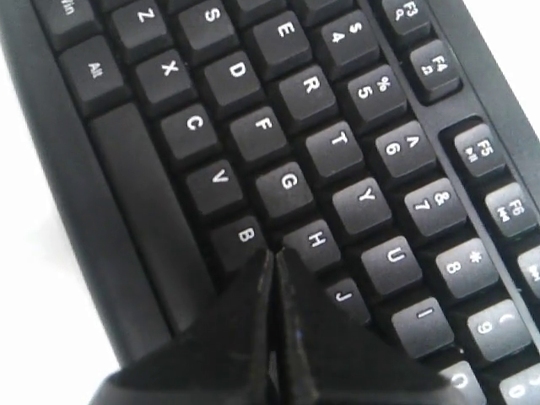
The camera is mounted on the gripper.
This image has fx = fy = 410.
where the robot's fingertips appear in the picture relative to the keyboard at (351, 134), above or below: Below.
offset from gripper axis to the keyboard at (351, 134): Right by 2.4 cm, up by 4.4 cm.
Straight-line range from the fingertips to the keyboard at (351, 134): 5.5 cm.
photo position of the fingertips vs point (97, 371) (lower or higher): Higher.
